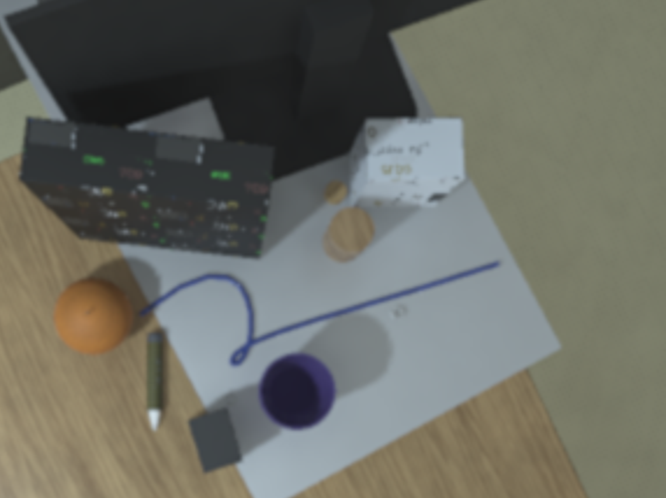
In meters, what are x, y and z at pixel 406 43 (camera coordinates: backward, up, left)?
(-1.857, 0.380, -0.135)

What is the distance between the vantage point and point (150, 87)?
35.48 inches

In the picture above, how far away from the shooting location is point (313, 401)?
1.075 metres

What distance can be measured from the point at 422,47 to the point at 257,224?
1.070 m

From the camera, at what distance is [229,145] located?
0.801 metres

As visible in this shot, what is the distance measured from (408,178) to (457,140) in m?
0.062

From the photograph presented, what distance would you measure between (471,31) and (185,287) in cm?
100.0

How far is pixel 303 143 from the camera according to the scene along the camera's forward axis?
1.115 metres

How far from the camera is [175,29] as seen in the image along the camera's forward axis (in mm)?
793

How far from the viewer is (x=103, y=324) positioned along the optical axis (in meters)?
1.002

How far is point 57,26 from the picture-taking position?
702 mm

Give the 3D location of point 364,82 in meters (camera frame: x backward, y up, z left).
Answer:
(-1.132, 0.188, -0.035)

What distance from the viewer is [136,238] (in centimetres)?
103.4
